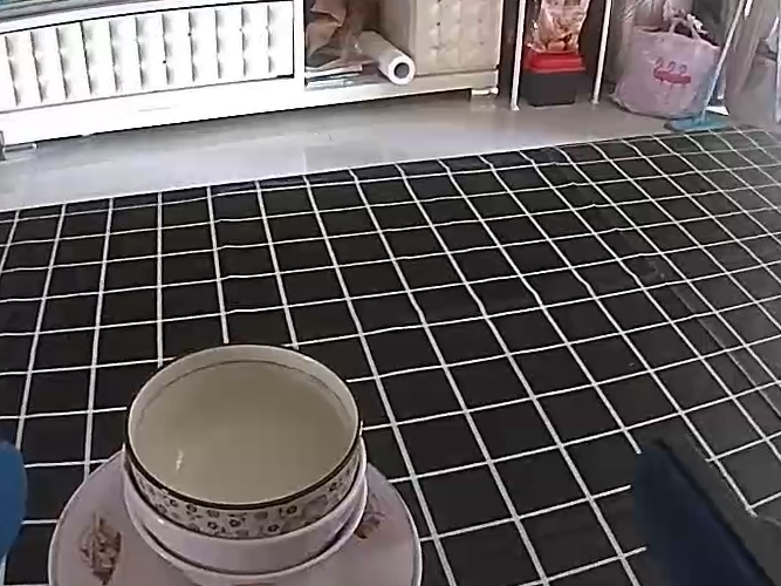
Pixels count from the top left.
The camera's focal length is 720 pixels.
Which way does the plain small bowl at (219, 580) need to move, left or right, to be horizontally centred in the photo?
Right
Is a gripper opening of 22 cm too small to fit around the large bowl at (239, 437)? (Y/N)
N
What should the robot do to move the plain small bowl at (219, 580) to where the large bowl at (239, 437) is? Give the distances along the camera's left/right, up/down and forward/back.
0.8 cm right, then 6.0 cm up, then 2.5 cm forward
